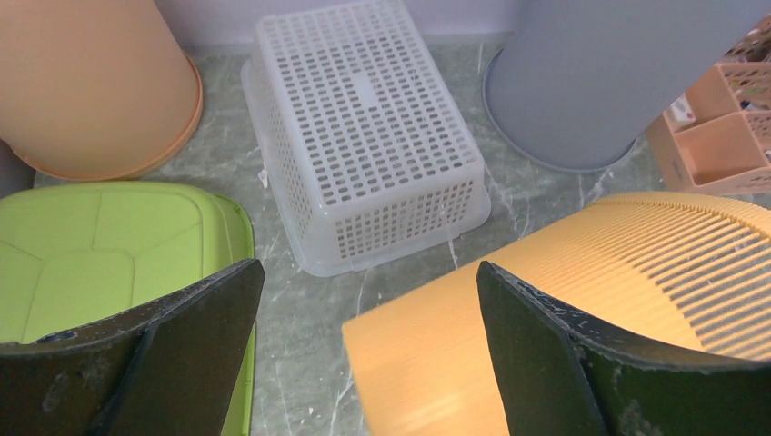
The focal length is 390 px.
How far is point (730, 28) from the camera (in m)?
0.351
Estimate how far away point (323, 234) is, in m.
0.418
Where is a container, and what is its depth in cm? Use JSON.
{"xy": [103, 94], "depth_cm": 39.3}
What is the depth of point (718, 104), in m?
0.536
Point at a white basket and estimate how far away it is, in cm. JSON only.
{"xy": [373, 158], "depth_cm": 42.1}
